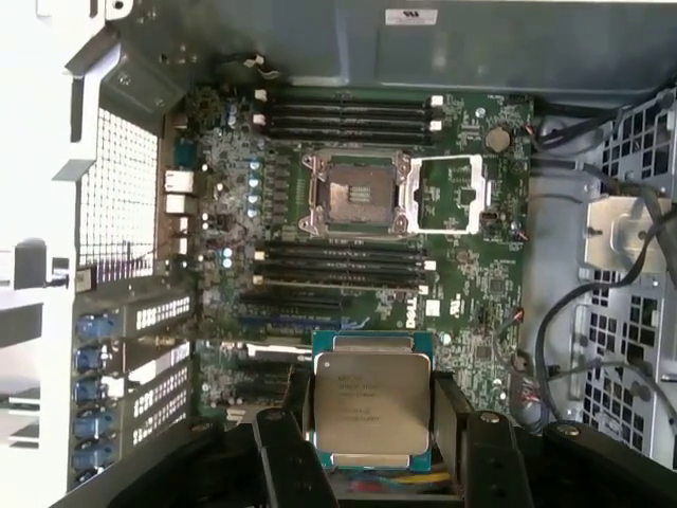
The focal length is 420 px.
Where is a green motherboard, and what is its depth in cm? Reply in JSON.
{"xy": [361, 209], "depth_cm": 36.2}
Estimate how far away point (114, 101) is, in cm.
26.7
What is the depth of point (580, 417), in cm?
36.9
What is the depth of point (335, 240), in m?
0.365
